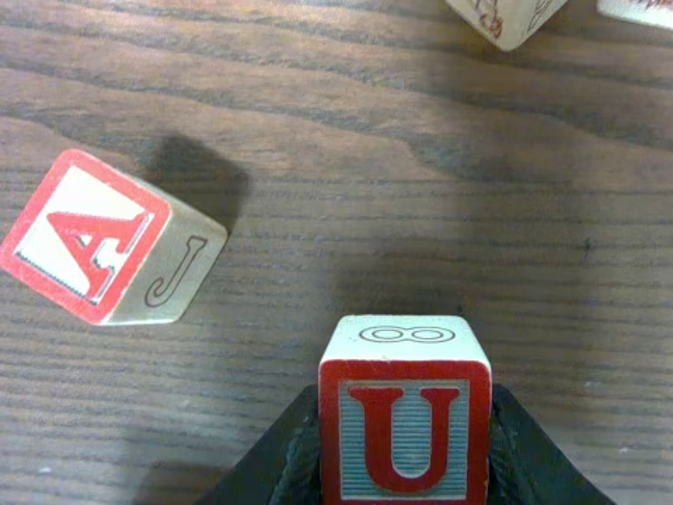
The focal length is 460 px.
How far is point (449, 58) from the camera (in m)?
0.129
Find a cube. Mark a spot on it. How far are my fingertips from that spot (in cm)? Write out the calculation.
Where the fingertips would meet: pixel (391, 414), depth ~ 9.5 cm
Cube: pixel (110, 246), depth ~ 9.5 cm
Forward = object depth - fingertip depth = 9.5 - 9.5 = 0.0 cm
Right of the fingertips ~ -5.9 cm
Down from the fingertips ~ -3.5 cm
Total distance = sqrt(forward**2 + right**2 + down**2) = sqrt(0.0**2 + (-5.9)**2 + (-3.5)**2) = 6.9 cm
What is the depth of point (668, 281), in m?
0.119
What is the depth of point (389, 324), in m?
0.103
